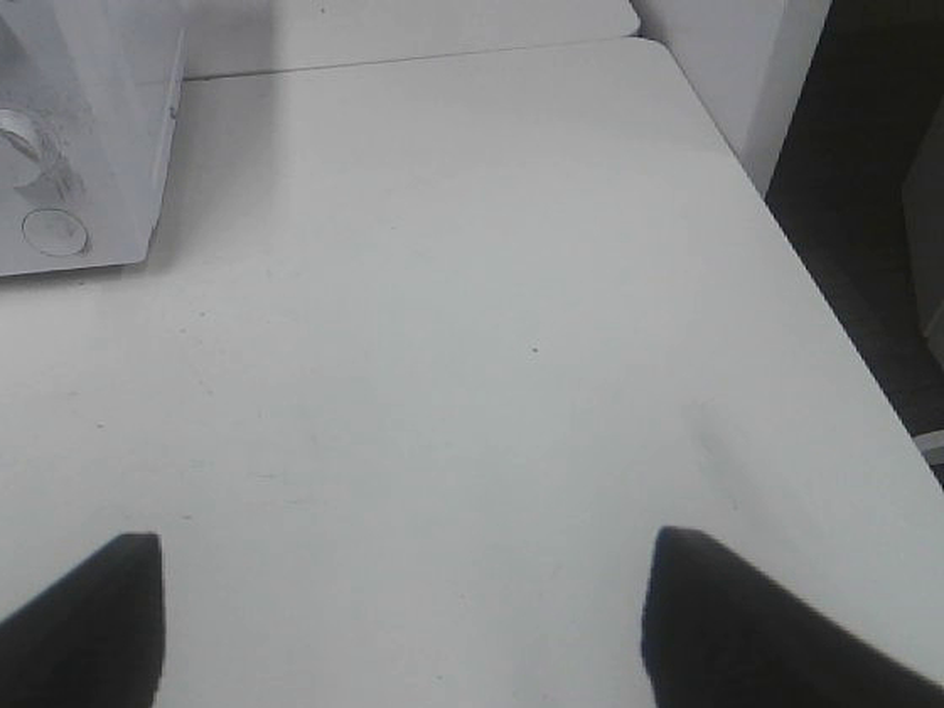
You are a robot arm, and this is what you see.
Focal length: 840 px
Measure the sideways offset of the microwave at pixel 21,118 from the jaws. Left by 190 millimetres.
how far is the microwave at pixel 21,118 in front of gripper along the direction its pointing 359 millimetres.
